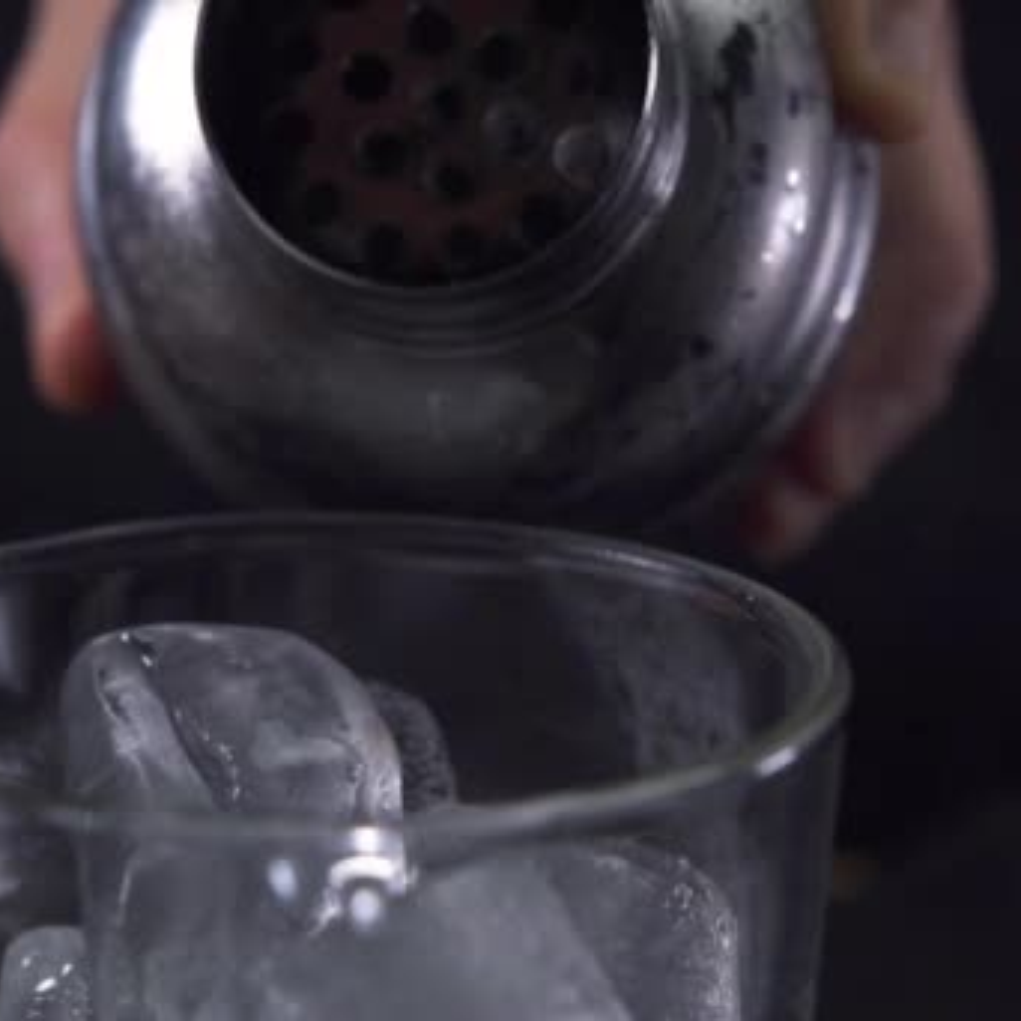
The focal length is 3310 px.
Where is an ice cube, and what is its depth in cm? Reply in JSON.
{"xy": [225, 726], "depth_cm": 28.6}
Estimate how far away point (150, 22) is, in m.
0.319
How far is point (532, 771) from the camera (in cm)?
29.9
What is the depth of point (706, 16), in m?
0.298
